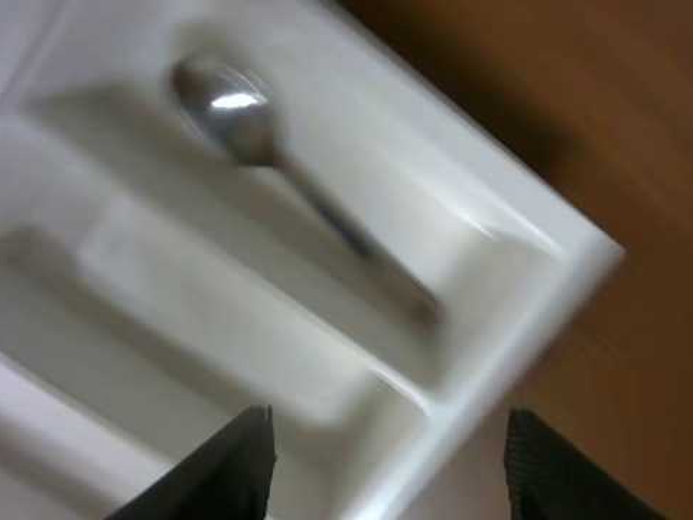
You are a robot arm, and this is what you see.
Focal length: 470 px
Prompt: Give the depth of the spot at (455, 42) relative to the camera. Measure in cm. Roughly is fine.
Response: About 25 cm.

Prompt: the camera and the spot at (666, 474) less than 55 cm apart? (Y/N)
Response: Y.

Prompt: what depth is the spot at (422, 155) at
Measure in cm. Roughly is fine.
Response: About 23 cm.

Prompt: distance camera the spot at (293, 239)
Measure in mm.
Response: About 264 mm.

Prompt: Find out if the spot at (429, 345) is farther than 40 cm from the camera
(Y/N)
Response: N.

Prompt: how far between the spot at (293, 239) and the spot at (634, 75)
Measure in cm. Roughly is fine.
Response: About 21 cm.

